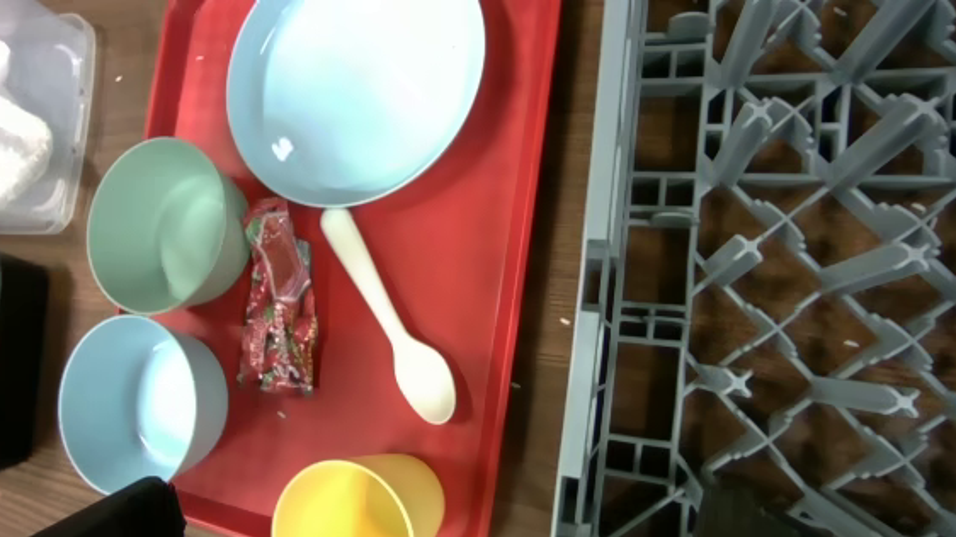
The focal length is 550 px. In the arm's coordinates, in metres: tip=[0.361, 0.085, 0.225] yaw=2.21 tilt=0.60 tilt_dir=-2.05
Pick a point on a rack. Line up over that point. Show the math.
Rack: pixel (796, 255)
Where the gripper would land: (553, 405)
Offset right in the picture ≈ 0.125 m
Offset up in the picture ≈ 0.081 m
Picture right, in the arm's axes = (cos(yaw), sin(yaw)) = (cos(2.21), sin(2.21)) = (-0.597, 0.803)
Picture up, in the arm's axes = (-sin(yaw), cos(yaw)) = (-0.803, -0.597)
Move = offset right · picture right + offset up · picture up = 0.125 · (-0.597, 0.803) + 0.081 · (-0.803, -0.597) = (-0.140, 0.052) m
Goal = tip + move = (0.361, 0.085) + (-0.140, 0.052) = (0.221, 0.137) m
Distance to move = √((-0.140)² + 0.052²) = 0.149 m
Lined up to begin with (within 0.02 m)? 0.149 ≥ 0.02, so no
